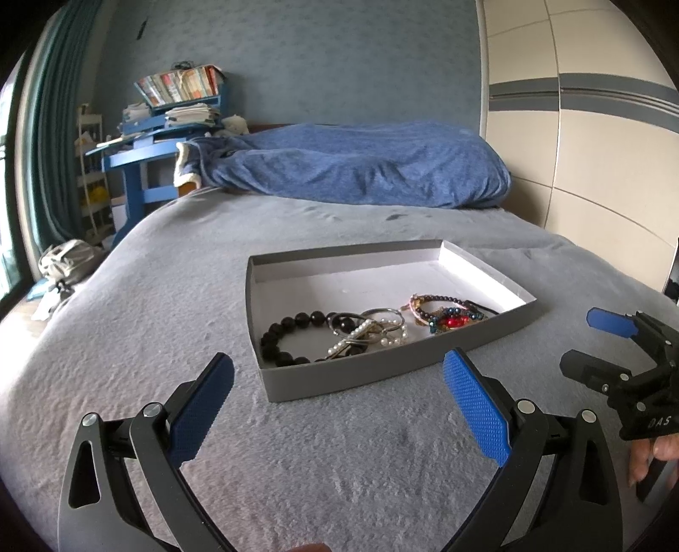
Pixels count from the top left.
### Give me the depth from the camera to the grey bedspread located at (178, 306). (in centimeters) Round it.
Roughly 26 centimeters.

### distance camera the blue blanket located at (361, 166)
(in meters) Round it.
Roughly 0.92 meters.

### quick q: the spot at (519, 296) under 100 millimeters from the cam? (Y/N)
N.

